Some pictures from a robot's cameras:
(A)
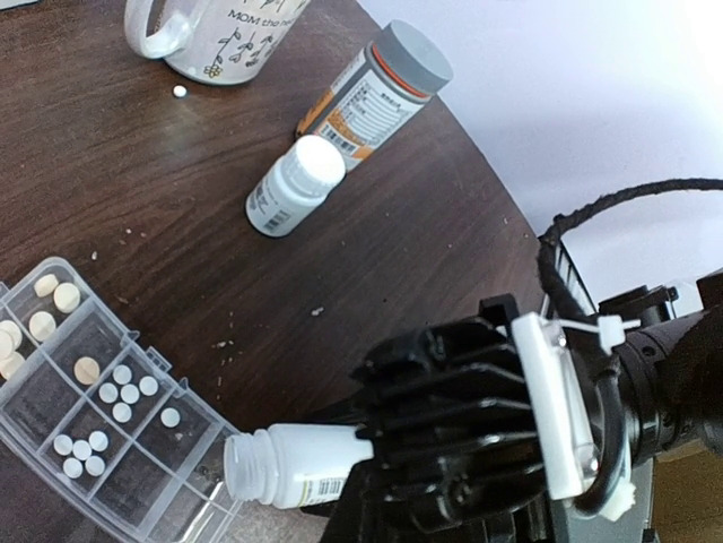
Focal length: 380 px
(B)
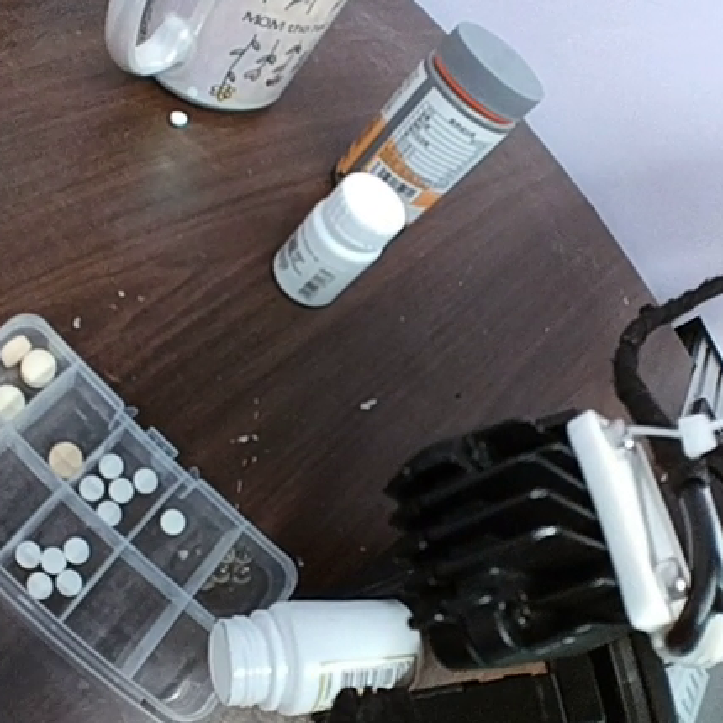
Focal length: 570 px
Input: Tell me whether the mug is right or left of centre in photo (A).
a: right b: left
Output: b: left
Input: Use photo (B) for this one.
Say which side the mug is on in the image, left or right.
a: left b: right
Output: a: left
